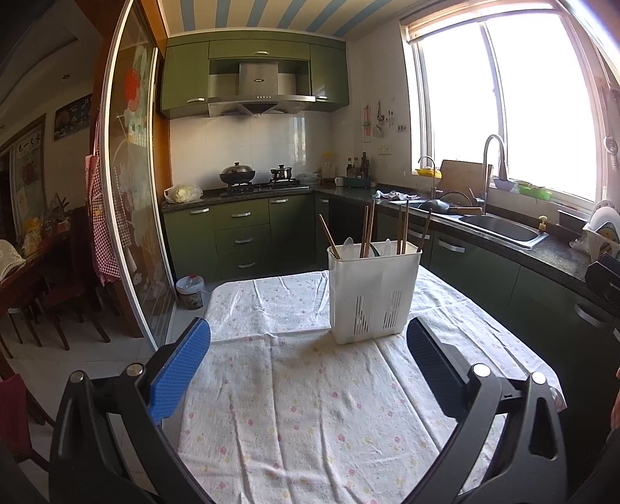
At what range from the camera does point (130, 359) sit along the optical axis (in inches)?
43.98

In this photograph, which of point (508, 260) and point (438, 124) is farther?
point (438, 124)

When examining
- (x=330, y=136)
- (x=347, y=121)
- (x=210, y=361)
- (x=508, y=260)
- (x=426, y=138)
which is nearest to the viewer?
(x=210, y=361)

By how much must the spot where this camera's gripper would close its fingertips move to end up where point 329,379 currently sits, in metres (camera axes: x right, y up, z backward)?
(0.032, -0.148, -0.182)

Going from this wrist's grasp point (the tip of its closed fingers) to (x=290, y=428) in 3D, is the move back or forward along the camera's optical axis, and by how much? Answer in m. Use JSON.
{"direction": "forward", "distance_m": 0.104}

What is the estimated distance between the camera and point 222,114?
6.362 feet

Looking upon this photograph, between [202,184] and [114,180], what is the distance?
1374 millimetres

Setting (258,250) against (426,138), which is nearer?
(426,138)

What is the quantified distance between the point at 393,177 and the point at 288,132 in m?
1.215

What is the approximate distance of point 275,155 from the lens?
7.591 ft

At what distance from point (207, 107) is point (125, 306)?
1749 millimetres

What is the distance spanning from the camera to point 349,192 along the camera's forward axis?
172.5 centimetres

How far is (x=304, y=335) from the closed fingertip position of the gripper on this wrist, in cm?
30.0

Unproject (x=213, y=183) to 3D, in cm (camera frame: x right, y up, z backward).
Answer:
(-94.3, 69.9, -217.3)

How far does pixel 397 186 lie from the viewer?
1775mm

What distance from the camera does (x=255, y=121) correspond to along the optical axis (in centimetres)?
211.8

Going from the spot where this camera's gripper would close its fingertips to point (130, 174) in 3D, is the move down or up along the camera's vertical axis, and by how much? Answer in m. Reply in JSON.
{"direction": "up", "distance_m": 0.483}

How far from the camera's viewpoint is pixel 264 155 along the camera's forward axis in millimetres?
2273

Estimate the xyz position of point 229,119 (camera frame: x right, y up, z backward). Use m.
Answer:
(-0.779, 1.342, -2.018)

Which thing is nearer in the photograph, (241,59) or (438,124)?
(438,124)

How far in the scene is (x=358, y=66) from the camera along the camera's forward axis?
1757 millimetres

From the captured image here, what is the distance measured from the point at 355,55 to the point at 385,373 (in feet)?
8.498

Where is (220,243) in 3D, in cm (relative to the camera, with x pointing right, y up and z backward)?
(-72.3, 8.7, -187.4)

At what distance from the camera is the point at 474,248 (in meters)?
0.688

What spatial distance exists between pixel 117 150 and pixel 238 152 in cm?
146.8

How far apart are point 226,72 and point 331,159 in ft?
4.910

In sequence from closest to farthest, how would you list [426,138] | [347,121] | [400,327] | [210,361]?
[210,361] → [400,327] → [426,138] → [347,121]
